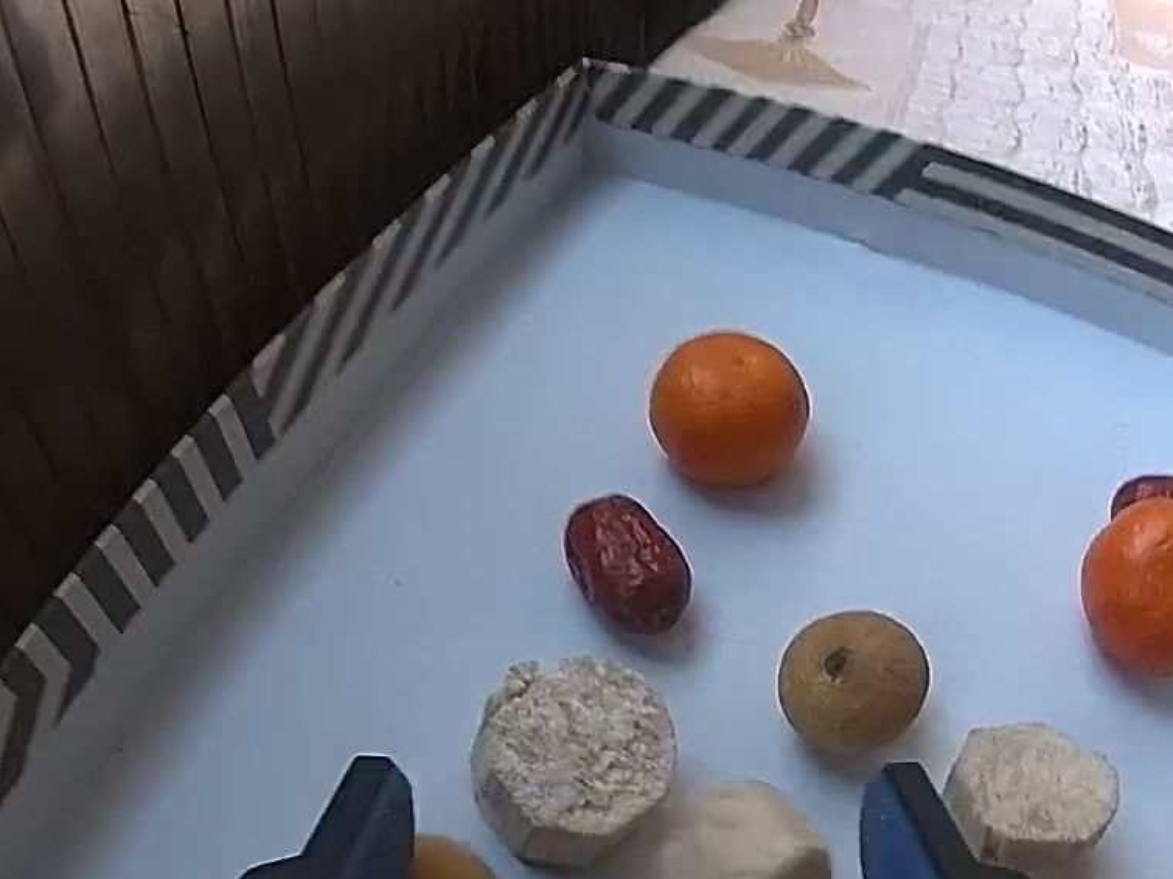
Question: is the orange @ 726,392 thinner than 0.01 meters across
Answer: no

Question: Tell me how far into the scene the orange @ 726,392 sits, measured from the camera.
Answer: about 0.181 meters

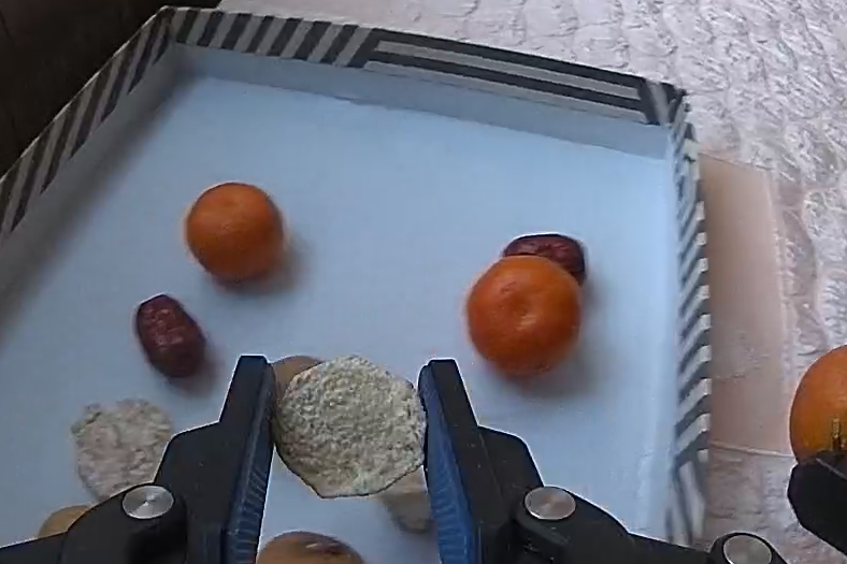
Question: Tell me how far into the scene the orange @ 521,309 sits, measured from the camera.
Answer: about 0.172 meters

